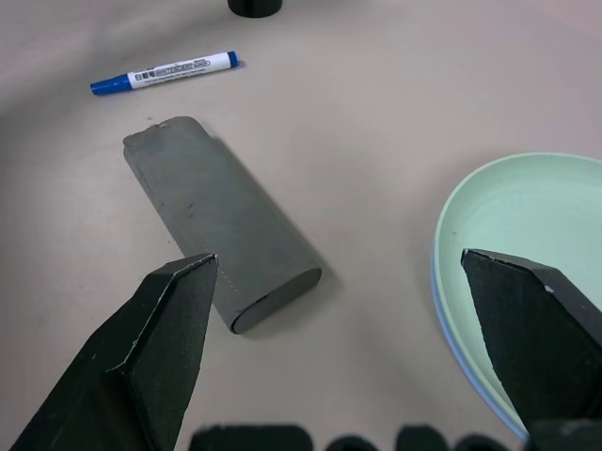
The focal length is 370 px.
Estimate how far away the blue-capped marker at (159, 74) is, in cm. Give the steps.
Actual size ≈ 12.9 cm
Edges: (92, 89), (236, 58)
Size in the image = sqrt((236 - 92)^2 + (89 - 58)^2) = 147 px
Depth = focal length * actual size / size in the image = 370 * 12.9 / 147 = 32.5 cm
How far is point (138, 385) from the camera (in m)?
0.06
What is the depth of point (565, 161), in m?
0.25
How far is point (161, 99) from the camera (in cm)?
31.8
